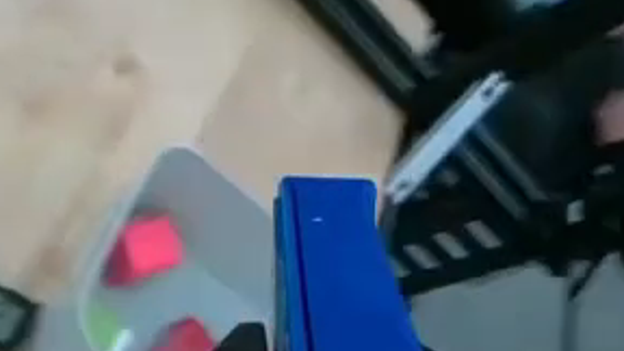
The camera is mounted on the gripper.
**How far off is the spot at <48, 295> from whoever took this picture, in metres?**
0.382

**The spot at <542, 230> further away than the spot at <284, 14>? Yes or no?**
Yes

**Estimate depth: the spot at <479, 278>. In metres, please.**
0.857

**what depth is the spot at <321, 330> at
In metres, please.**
0.077

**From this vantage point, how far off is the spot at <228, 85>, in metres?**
0.562

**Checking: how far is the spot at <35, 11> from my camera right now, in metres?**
0.453

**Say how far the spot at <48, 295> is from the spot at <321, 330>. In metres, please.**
0.345

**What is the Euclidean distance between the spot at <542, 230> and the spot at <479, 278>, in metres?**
0.092

